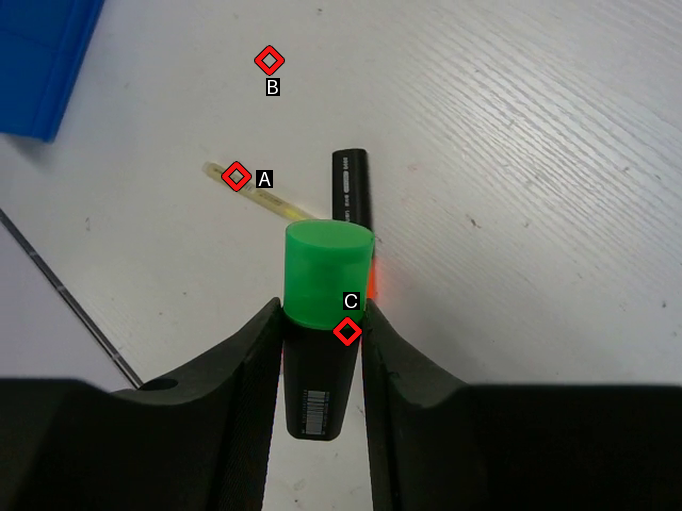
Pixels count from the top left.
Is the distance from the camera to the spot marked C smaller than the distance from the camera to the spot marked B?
Yes
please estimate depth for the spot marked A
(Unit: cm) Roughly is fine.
Somewhere near 32 cm.
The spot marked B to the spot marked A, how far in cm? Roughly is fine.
Just about 9 cm.
